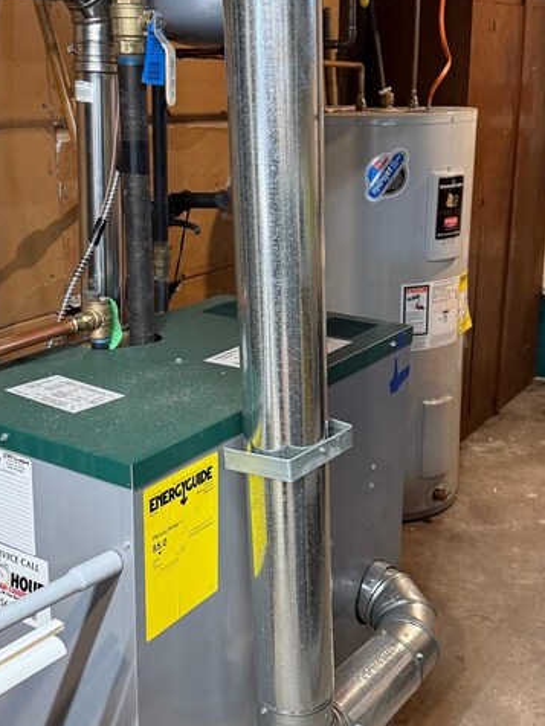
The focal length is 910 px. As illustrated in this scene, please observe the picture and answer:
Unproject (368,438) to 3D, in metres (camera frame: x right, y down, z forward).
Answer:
(0.17, 0.13, 1.60)

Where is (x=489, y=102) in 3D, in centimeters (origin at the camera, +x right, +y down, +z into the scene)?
(75, -90, 314)

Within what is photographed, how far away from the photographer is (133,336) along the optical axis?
4.93 ft

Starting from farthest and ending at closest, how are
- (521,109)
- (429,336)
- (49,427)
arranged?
(521,109) → (429,336) → (49,427)

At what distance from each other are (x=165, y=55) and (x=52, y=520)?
0.74 meters

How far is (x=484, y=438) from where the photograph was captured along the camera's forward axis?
3.54 metres

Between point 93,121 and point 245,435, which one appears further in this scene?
point 93,121

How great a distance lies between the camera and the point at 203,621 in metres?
1.23

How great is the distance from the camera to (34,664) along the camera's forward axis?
0.95m

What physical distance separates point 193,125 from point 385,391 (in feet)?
4.24

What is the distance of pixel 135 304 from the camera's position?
1469 mm

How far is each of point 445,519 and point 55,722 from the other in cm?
188

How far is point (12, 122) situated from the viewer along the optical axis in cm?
206

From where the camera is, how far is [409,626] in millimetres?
1585

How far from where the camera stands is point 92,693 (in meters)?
1.17

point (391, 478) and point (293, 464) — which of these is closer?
point (293, 464)

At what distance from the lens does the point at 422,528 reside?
2.84 m

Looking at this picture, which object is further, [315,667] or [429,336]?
[429,336]

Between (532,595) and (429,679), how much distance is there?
19.8 inches

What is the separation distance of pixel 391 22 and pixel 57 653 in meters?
2.64

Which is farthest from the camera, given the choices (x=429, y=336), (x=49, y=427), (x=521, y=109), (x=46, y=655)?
(x=521, y=109)

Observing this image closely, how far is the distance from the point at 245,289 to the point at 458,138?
169cm

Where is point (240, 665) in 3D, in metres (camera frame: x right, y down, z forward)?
(-0.05, 0.44, 1.32)
